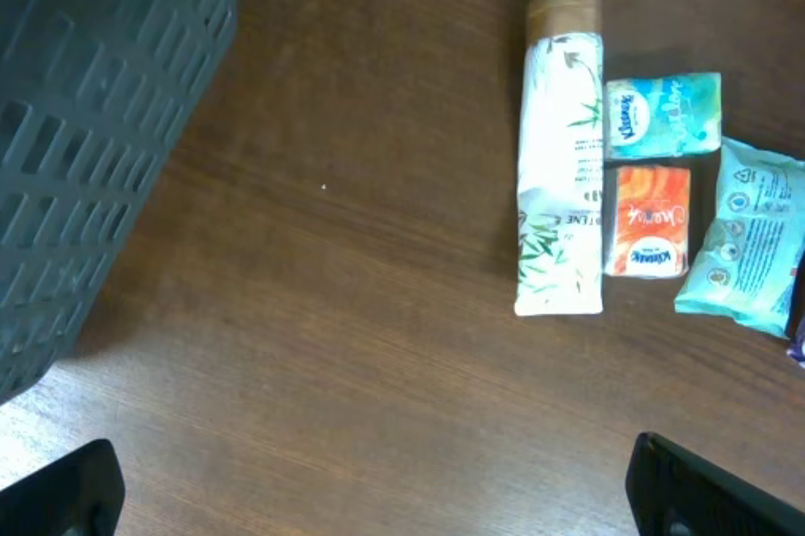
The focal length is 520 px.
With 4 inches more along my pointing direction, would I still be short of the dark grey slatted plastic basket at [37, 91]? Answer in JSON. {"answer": true}
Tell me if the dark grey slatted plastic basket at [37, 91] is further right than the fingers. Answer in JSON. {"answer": false}
